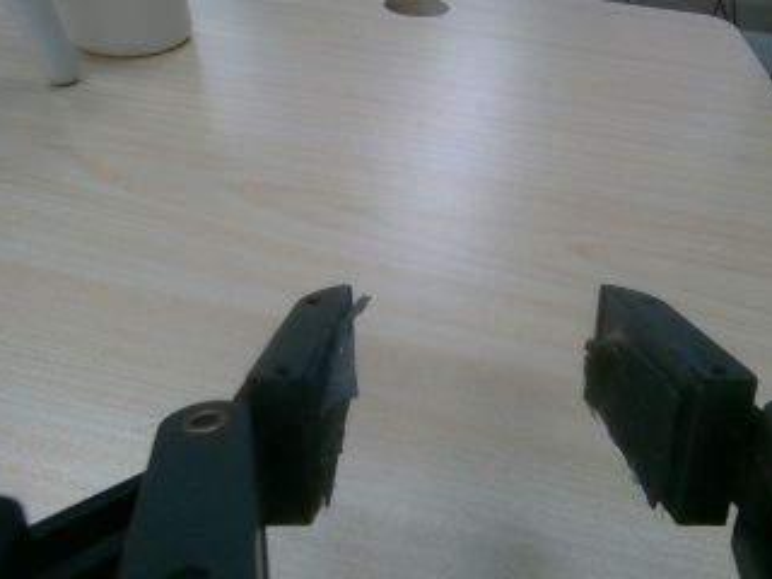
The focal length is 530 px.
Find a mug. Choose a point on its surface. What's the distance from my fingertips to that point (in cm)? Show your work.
Where the fingertips would meet: pixel (467, 319), depth ≈ 11.2 cm
Mug: pixel (112, 27), depth ≈ 28.7 cm
Ahead = object depth - fingertip depth = 28.7 - 11.2 = 17.5 cm
Right of the fingertips ≈ -18.2 cm
Down from the fingertips ≈ -15.0 cm
Total distance = sqrt(ahead^2 + right^2 + down^2) = sqrt(17.5^2 + (-18.2)^2 + (-15.0)^2) = 29.4 cm
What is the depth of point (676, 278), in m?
0.199
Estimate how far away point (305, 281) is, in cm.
18.5
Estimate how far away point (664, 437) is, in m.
0.076
